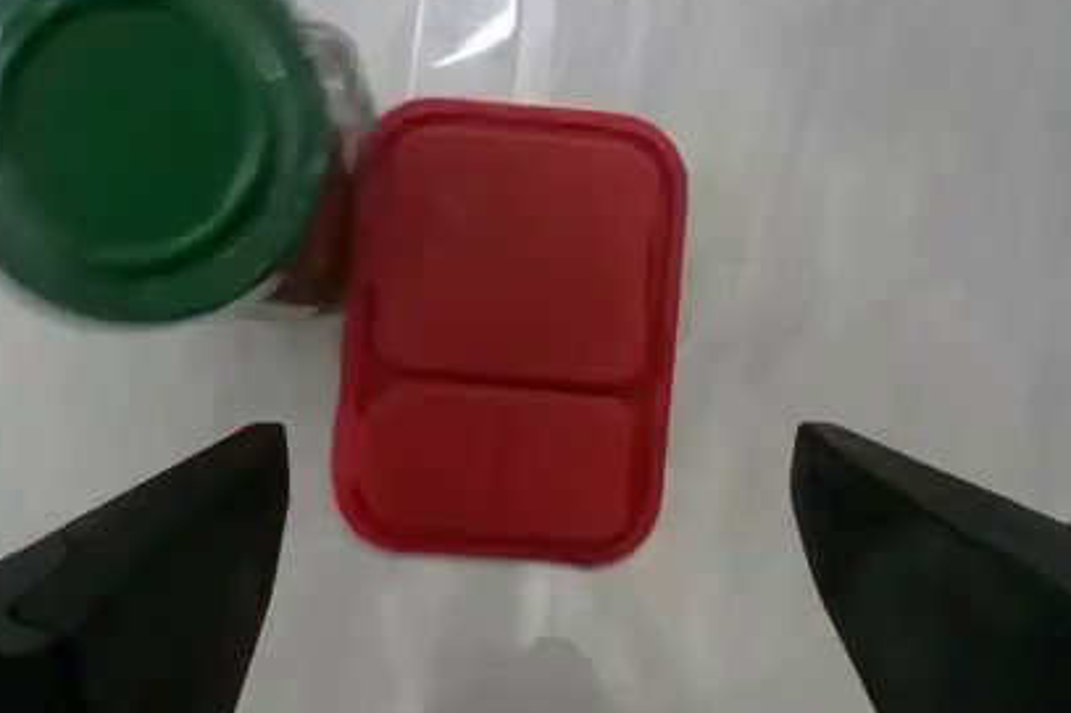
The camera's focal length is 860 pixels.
Q: i wonder if the red-capped tin is wider than 3 centimetres
[A] No [B] Yes
A: [B]
Q: Which one's further back, the red-capped tin or the green-capped jar?
[A] the red-capped tin [B] the green-capped jar
A: [A]
